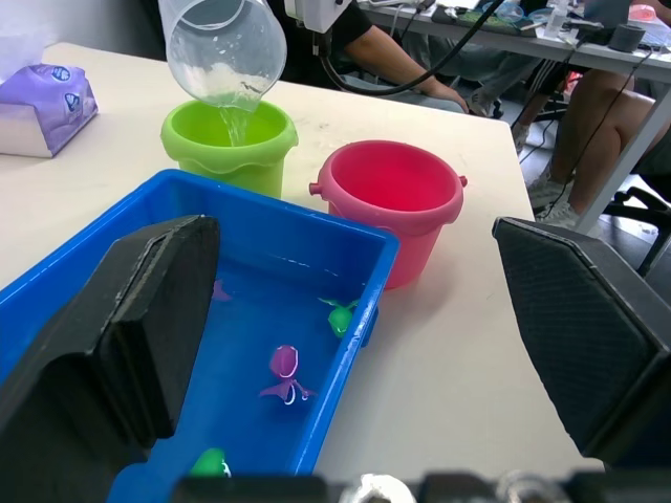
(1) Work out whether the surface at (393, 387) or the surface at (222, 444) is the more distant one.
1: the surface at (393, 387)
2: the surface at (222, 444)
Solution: 1
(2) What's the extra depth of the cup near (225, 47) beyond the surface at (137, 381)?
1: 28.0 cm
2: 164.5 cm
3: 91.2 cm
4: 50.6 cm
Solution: 1
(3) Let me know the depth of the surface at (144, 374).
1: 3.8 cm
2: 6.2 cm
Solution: 2
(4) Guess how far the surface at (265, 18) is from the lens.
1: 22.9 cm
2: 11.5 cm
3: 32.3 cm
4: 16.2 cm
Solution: 3
